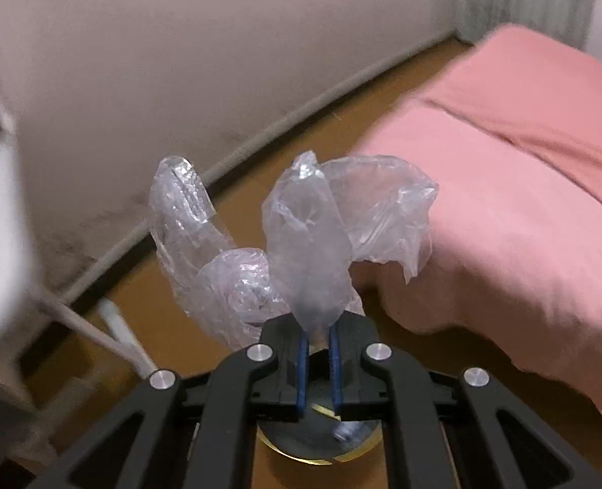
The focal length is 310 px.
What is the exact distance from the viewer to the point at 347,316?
10.1cm

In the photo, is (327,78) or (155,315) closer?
(155,315)

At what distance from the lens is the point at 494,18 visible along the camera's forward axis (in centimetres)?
161.0

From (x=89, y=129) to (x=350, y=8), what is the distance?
3.707 feet

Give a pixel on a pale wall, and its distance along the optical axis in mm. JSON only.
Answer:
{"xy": [215, 12], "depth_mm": 675}

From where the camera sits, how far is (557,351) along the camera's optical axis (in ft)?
1.16

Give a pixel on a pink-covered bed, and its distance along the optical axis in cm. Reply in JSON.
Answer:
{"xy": [570, 200], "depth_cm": 43.7}

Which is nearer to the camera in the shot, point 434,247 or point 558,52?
point 434,247

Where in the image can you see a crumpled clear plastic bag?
(306, 250)

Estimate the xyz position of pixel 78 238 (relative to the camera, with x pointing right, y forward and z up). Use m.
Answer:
(-0.644, 0.737, 0.003)

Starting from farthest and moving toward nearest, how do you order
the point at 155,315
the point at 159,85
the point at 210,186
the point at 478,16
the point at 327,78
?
the point at 478,16 > the point at 327,78 > the point at 210,186 > the point at 155,315 > the point at 159,85

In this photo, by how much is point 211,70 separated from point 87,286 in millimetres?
772

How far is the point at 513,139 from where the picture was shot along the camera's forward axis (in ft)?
1.76

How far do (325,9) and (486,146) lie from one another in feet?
2.89

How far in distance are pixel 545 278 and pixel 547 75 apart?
96.2cm

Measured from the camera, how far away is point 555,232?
15.21 inches

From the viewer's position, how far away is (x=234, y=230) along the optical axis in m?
1.03

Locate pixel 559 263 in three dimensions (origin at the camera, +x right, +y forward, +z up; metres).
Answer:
(0.378, 0.342, -0.038)

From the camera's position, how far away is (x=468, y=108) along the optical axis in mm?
603

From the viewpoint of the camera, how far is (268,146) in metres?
1.16
